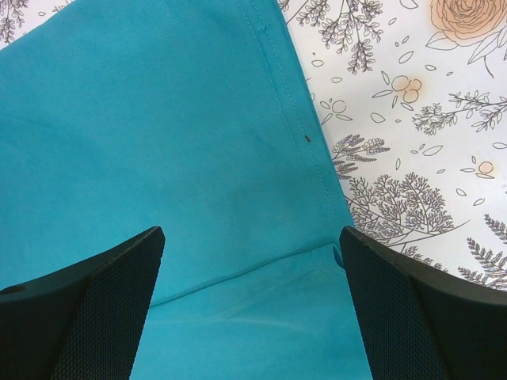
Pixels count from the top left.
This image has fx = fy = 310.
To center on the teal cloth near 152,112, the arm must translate left.
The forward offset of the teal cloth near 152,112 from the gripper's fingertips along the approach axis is 3.9 inches.
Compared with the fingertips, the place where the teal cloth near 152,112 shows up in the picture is higher.
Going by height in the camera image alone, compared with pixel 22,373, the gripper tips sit higher.
